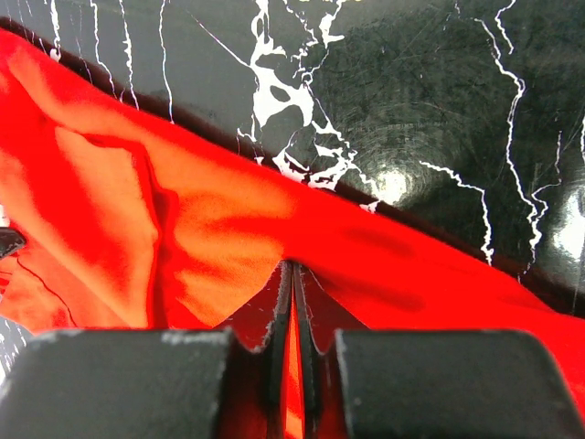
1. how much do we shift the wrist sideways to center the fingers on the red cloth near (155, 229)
68 millimetres left
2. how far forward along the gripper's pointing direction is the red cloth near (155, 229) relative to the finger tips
roughly 31 millimetres
